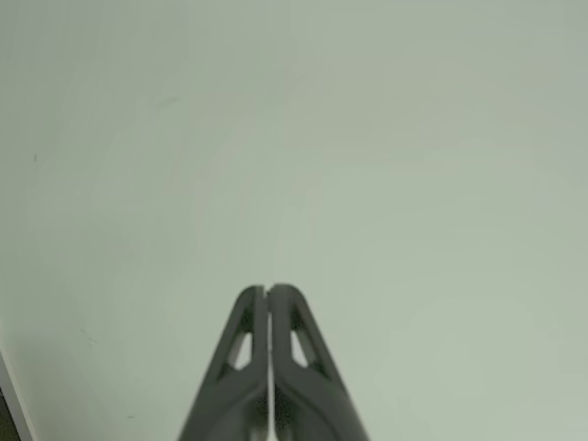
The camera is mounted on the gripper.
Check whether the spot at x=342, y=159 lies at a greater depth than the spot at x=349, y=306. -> no
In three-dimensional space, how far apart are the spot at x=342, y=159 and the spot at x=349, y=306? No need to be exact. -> about 23 cm
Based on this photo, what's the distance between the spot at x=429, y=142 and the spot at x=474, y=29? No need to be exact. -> about 13 cm
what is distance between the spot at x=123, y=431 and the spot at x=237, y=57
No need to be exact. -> about 69 cm
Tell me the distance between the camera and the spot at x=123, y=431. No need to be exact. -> about 89 cm
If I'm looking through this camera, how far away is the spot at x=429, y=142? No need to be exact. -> about 65 cm
